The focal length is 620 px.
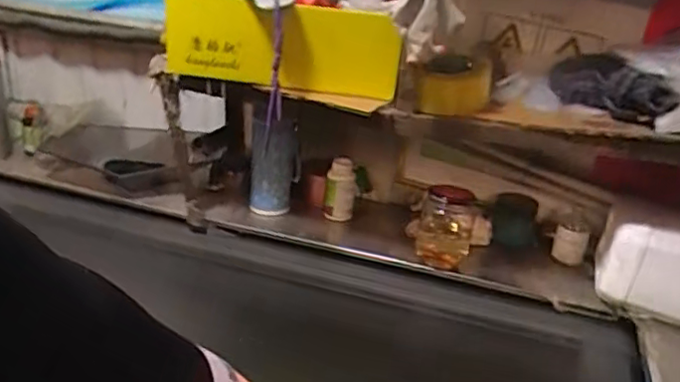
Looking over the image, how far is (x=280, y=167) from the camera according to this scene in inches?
43.15

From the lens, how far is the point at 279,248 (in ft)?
3.44

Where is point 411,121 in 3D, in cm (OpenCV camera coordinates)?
(10.2, -9.9, 89.1)

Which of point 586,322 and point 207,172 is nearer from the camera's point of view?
point 586,322

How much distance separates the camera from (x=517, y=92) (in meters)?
0.96

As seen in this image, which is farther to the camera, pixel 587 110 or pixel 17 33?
pixel 17 33

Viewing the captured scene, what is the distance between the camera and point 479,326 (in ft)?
2.94

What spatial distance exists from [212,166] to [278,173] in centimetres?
12.5

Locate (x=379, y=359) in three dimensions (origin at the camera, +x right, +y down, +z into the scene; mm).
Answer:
(52, 222, 822)

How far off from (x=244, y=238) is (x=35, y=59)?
62.2cm

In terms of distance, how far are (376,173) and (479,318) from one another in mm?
416

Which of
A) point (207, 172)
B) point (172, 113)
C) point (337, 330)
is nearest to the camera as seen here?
point (337, 330)

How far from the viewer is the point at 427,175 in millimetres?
1230

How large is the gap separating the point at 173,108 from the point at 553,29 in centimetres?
65.8

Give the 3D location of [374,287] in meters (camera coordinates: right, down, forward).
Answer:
(0.054, 0.152, 0.977)

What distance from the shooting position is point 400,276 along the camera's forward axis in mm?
1002

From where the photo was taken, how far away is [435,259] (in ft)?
3.37

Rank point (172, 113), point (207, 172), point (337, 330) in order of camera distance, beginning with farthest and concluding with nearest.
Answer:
point (207, 172), point (172, 113), point (337, 330)

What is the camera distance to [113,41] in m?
1.22

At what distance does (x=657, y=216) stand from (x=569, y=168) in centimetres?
17.5

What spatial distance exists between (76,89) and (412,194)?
72.5 cm

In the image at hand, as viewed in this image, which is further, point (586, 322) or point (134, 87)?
point (134, 87)

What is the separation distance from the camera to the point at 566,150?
2.887ft
